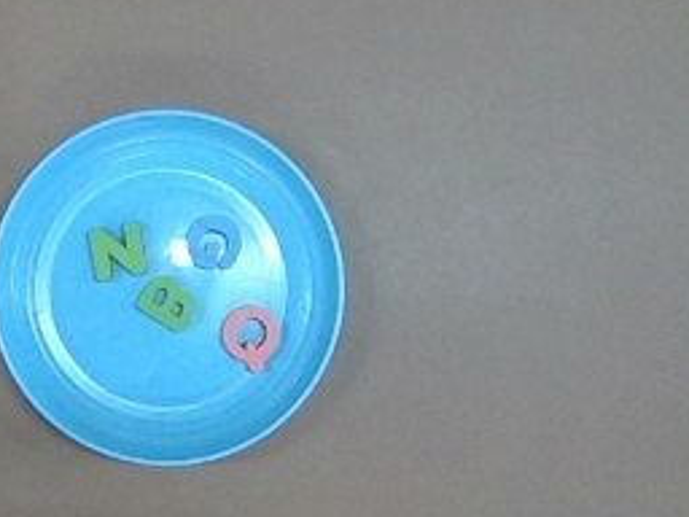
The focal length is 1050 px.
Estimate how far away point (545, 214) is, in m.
0.603
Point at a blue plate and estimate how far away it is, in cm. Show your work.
Pixel: (74, 381)
Edges: (168, 111), (168, 464)
Apparent span = 464 - 111 = 353 px
Actual span: about 19.9 cm
Depth = focal length * actual span / apparent span = 1050 * 19.9 / 353 = 59.2 cm
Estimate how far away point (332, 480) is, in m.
0.611
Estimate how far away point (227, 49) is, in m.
0.599
